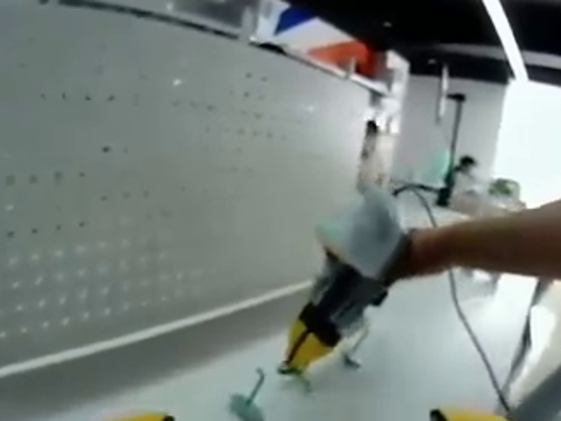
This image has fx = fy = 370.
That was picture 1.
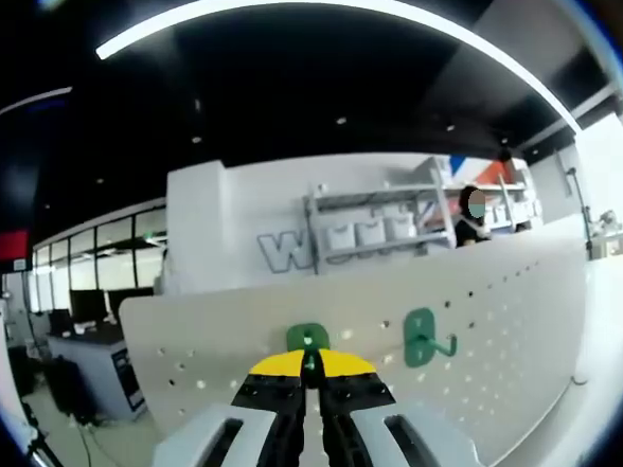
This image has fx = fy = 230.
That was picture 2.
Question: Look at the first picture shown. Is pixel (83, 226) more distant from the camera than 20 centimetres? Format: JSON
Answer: {"answer": true}

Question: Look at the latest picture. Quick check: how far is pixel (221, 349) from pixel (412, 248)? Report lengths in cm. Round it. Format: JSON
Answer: {"answer_cm": 295}

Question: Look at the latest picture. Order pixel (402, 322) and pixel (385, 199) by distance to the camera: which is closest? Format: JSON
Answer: {"answer": "pixel (402, 322)"}

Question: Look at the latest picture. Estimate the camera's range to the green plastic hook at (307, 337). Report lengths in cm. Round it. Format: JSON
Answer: {"answer_cm": 11}

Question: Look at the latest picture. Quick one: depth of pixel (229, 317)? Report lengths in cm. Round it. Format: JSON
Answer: {"answer_cm": 12}

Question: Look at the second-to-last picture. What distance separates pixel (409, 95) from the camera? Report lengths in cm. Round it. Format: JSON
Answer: {"answer_cm": 530}

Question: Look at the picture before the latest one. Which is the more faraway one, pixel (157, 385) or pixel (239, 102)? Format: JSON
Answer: {"answer": "pixel (239, 102)"}

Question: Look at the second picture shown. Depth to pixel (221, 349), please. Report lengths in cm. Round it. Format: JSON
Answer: {"answer_cm": 12}

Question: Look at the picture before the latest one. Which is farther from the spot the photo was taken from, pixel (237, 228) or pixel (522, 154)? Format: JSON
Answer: {"answer": "pixel (522, 154)"}

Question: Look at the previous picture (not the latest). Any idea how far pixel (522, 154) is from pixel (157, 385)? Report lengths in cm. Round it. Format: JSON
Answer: {"answer_cm": 552}

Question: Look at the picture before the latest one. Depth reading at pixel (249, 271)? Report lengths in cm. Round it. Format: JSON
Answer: {"answer_cm": 54}

